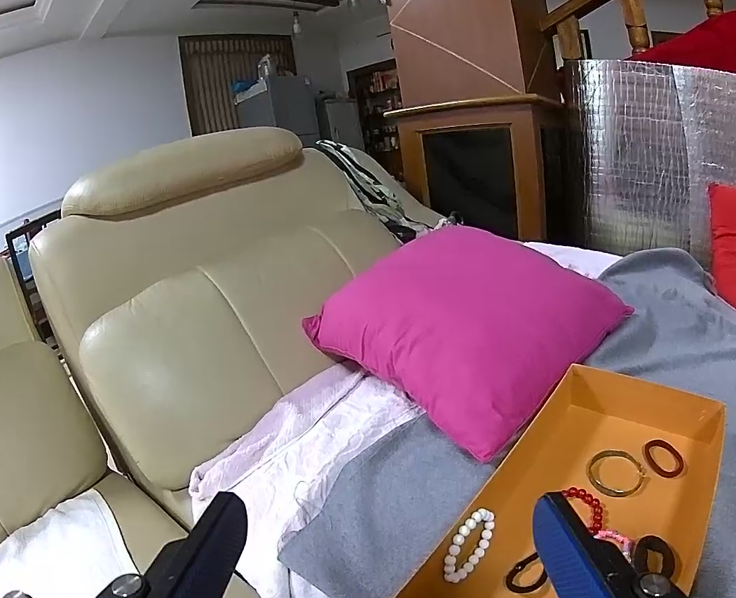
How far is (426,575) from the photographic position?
276 millimetres

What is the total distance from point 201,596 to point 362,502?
1.220ft

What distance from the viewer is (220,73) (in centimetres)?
420.5

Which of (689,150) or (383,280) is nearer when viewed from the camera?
(383,280)

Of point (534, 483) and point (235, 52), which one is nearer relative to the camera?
point (534, 483)

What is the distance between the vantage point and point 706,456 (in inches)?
13.38

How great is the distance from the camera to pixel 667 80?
2.733ft

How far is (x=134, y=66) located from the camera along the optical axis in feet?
11.303

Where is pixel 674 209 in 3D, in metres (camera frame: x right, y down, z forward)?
(0.840, -0.297, 0.964)

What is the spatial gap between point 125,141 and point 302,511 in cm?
431.2

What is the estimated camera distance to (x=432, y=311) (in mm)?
549

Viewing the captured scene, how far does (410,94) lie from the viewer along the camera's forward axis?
1.154 meters

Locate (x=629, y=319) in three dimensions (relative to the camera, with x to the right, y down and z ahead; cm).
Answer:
(43.4, 1.6, 62.3)

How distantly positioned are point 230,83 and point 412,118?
4099 millimetres

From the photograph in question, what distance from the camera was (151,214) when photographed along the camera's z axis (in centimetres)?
69.4

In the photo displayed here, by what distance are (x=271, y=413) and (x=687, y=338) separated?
69.7 cm

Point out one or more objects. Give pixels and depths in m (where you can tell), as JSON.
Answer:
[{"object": "orange tray", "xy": [713, 463], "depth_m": 0.289}, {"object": "white bead bracelet", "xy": [468, 535]}, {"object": "gold bangle", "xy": [617, 474]}]

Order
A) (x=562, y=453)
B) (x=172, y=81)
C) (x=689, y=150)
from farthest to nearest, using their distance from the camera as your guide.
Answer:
1. (x=172, y=81)
2. (x=689, y=150)
3. (x=562, y=453)
